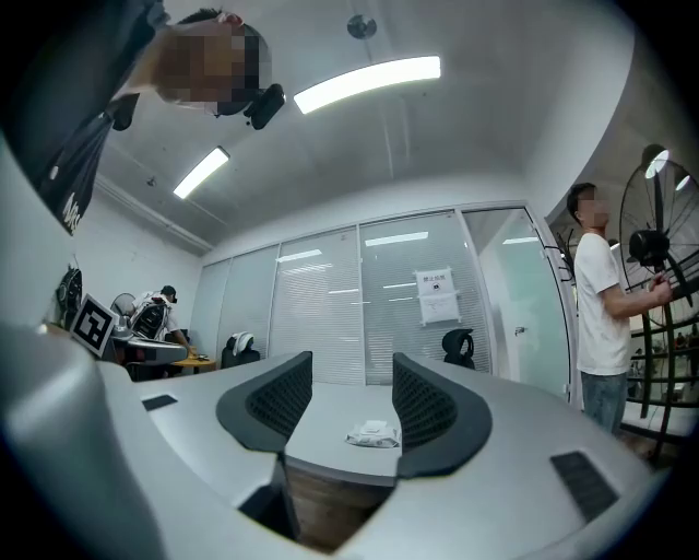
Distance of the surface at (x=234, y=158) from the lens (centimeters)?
Somewhere near 196.9 cm.
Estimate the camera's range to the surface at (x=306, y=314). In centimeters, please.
165.1 cm from the camera.
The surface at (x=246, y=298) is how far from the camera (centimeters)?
Close to 200.7 cm.
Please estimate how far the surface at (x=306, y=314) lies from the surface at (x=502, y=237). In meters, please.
I get 2.161 m.
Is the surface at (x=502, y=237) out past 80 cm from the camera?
yes
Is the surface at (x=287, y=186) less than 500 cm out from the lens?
yes
